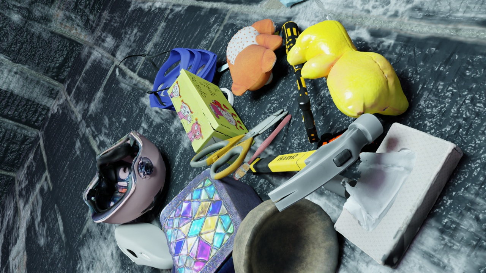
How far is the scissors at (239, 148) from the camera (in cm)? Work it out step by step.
Edge pixels: (190, 161), (288, 112)
Real size across the line of sight ≈ 21.3 cm
Size in pixels = √((288 − 190)² + (161 − 112)²) = 110 px
Focal length ≈ 350 px
Depth = focal length × real size / size in pixels = 350 × 21.3 / 110 = 67.8 cm
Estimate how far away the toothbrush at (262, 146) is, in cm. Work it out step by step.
Edge pixels: (291, 116), (234, 179)
Real size across the line of sight ≈ 15.8 cm
Size in pixels = √((291 − 234)² + (179 − 116)²) = 85 px
Depth = focal length × real size / size in pixels = 350 × 15.8 / 85 = 65.1 cm
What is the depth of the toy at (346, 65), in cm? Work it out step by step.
Edge pixels: (304, 29), (399, 114)
Real size across the line of sight ≈ 20.0 cm
Size in pixels = √((399 − 304)² + (114 − 29)²) = 127 px
Depth = focal length × real size / size in pixels = 350 × 20.0 / 127 = 55.1 cm
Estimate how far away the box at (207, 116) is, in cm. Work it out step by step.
Edge pixels: (182, 69), (216, 142)
Real size across the line of sight ≈ 18.2 cm
Size in pixels = √((216 − 182)² + (142 − 69)²) = 81 px
Depth = focal length × real size / size in pixels = 350 × 18.2 / 81 = 78.6 cm
